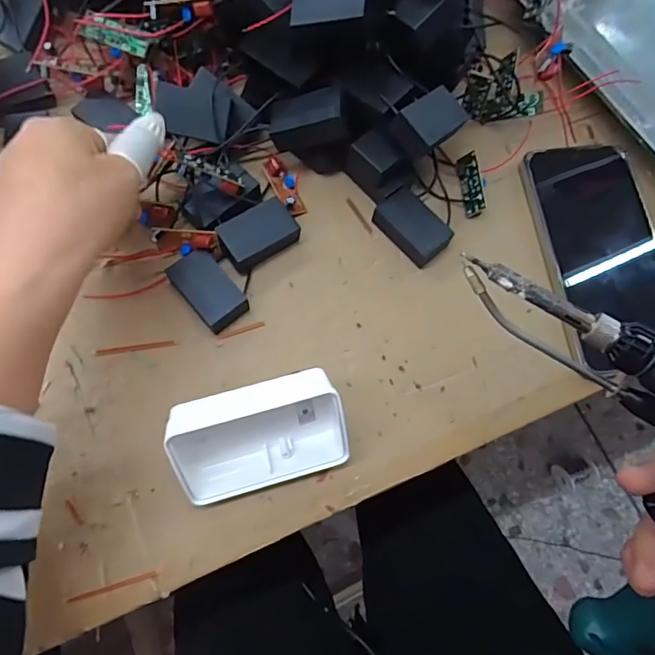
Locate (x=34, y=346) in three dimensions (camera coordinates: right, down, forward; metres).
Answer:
(-0.126, 0.008, 0.214)

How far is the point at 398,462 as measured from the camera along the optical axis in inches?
11.67

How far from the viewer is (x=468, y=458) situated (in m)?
1.080

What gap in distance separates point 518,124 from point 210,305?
0.842 ft

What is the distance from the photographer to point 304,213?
1.126 ft

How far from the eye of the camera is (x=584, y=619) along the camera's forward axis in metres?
0.259

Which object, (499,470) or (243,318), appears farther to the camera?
(499,470)

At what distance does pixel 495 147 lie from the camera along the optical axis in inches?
14.63

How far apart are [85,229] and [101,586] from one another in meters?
0.188

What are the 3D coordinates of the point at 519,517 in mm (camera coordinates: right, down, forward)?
(399, 393, 1032)

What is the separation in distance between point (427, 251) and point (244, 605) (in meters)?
0.357

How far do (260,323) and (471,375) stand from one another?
5.46 inches

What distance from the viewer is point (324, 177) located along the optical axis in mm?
354

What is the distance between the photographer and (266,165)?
34.6cm

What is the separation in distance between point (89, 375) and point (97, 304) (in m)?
0.047

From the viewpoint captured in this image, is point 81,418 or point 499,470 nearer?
point 81,418

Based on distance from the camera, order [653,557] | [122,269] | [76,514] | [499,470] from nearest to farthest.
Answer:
[653,557]
[76,514]
[122,269]
[499,470]

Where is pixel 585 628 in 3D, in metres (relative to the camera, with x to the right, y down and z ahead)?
(0.133, 0.155, 0.256)

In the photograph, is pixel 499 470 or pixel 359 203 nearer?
pixel 359 203

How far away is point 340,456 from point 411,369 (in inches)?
2.88

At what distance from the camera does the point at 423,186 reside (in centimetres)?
35.2

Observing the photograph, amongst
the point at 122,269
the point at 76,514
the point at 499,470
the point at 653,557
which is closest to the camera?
the point at 653,557

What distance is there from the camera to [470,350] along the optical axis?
32.0cm
